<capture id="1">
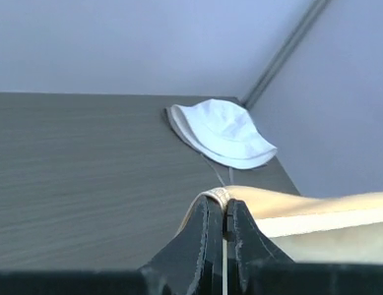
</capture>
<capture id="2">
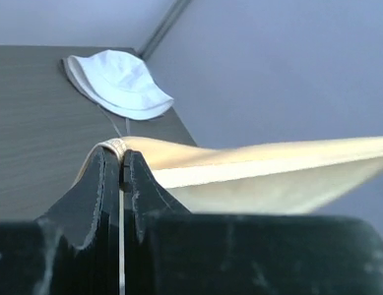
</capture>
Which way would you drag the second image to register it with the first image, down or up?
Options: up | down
down

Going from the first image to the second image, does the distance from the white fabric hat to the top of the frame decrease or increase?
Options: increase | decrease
decrease

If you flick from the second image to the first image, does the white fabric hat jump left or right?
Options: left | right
right

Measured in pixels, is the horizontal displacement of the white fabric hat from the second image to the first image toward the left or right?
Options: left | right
right

